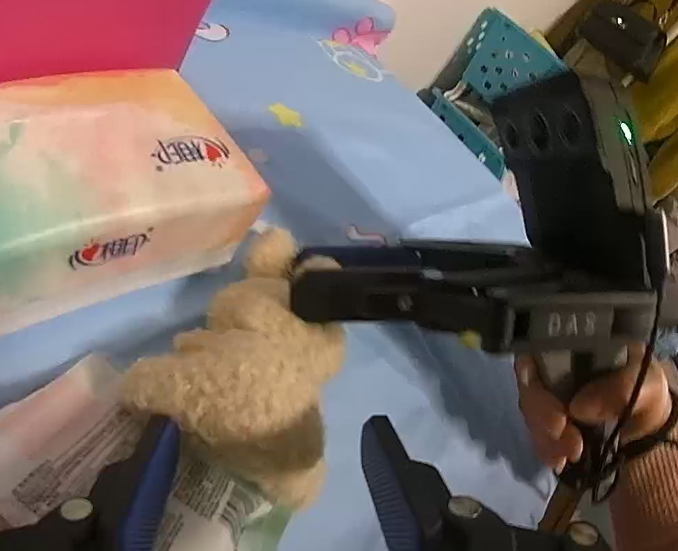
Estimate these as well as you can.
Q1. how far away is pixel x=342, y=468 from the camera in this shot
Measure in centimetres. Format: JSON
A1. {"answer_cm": 16.6}

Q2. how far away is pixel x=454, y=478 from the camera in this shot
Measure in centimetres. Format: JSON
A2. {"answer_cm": 19.6}

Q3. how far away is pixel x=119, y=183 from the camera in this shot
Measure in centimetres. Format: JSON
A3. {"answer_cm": 11.5}

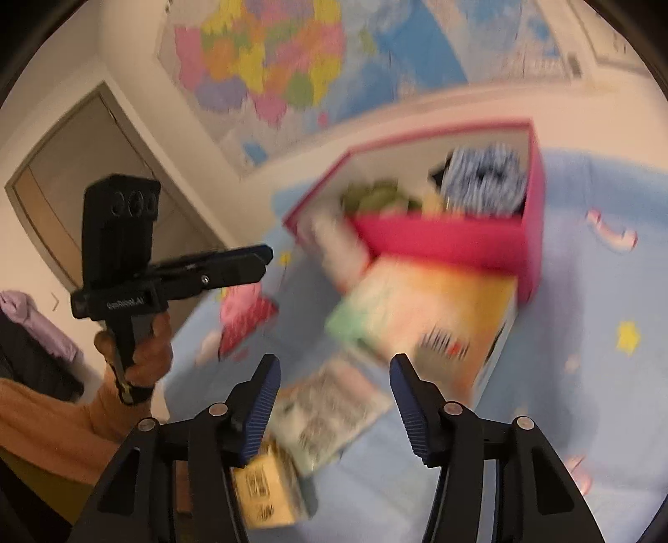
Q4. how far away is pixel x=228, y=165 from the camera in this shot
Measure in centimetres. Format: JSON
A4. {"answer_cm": 75.8}

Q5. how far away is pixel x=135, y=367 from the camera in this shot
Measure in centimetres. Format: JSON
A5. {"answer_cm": 17.2}

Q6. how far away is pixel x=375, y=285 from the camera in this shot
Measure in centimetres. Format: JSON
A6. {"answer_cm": 20.3}

